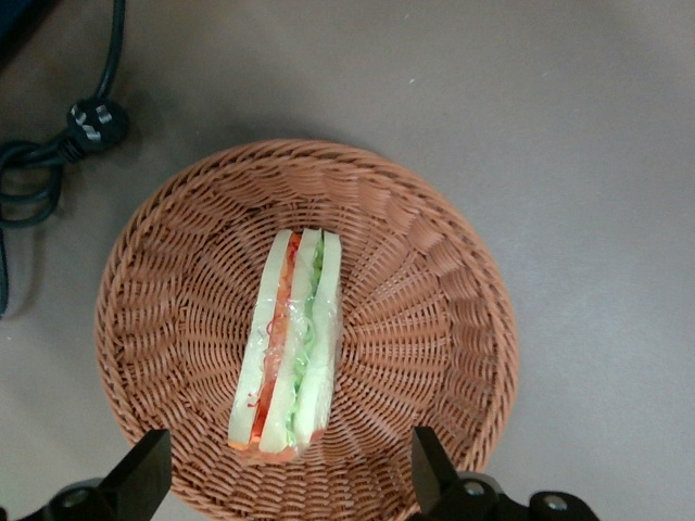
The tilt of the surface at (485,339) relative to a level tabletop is 56 deg.
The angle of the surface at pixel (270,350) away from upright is 59 deg.
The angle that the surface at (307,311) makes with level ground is 43 deg.
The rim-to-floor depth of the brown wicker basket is 4.2cm.
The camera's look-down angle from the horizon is 80 deg.
